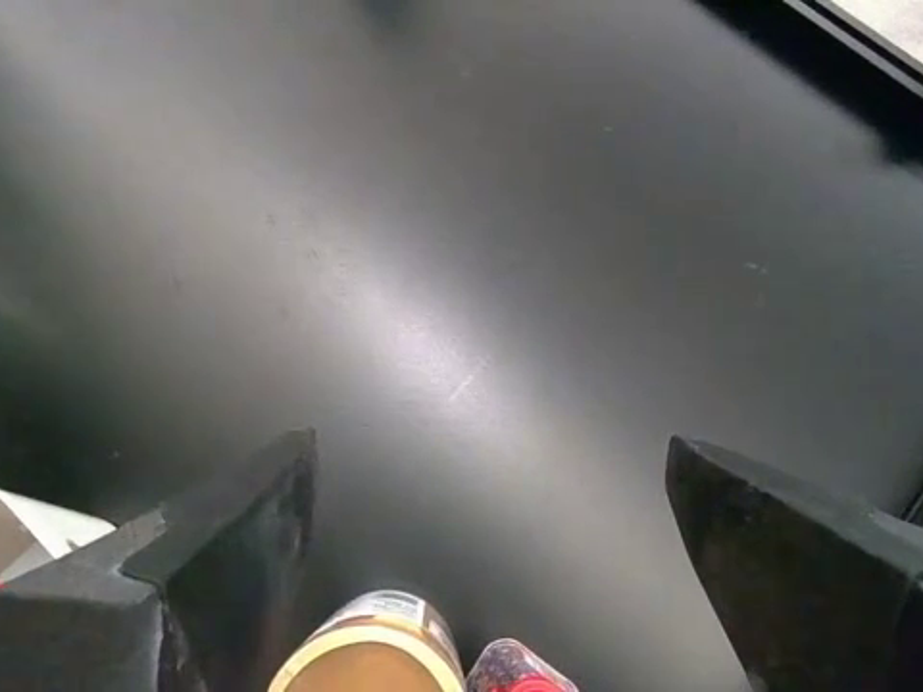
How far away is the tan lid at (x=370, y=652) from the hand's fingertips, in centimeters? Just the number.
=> 9.2
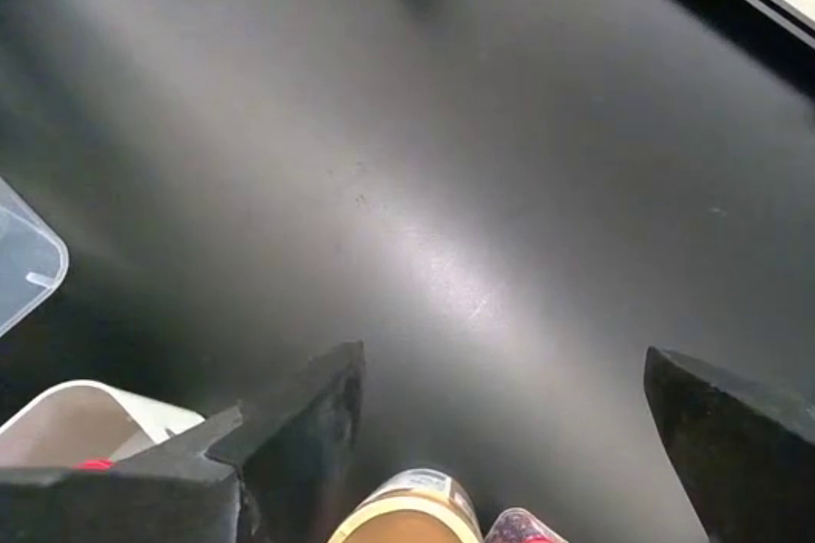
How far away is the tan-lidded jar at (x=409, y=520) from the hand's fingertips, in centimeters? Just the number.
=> 9.2
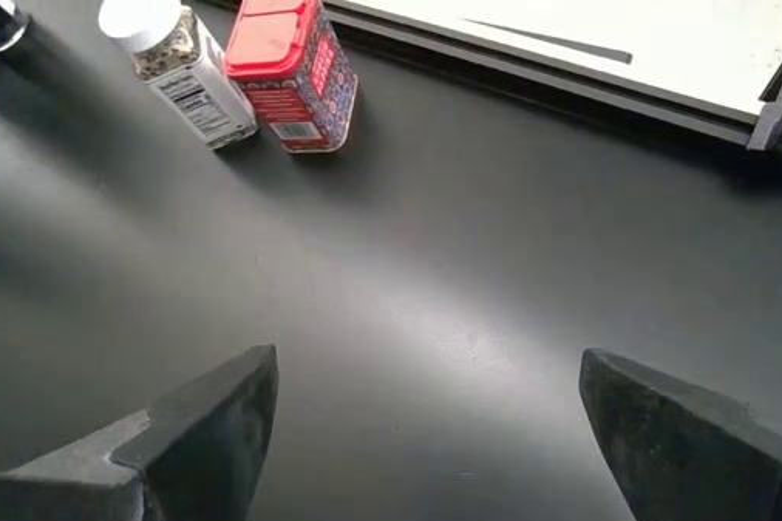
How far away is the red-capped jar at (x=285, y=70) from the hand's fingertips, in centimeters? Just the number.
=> 22.4
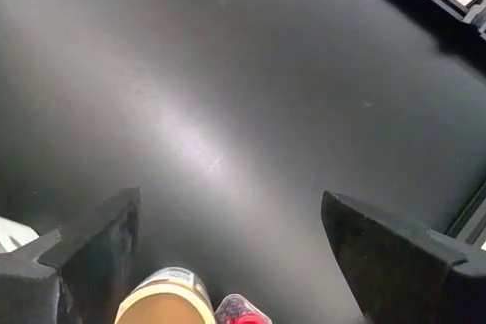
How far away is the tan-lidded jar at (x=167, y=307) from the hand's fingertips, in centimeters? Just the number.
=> 9.3
